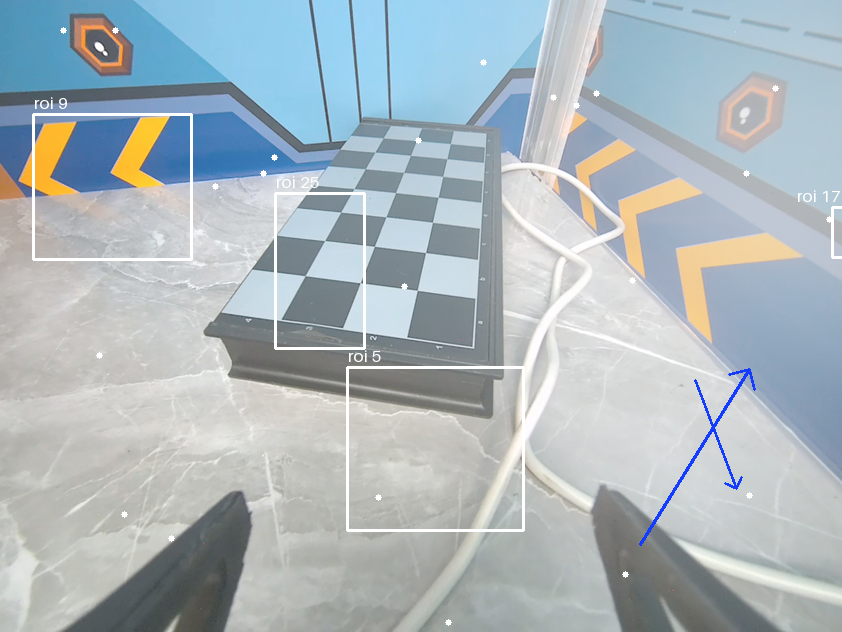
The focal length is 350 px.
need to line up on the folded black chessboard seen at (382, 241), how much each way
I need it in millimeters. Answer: Left 30mm, up 17mm.
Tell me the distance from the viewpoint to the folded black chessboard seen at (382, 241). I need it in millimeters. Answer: 246mm.
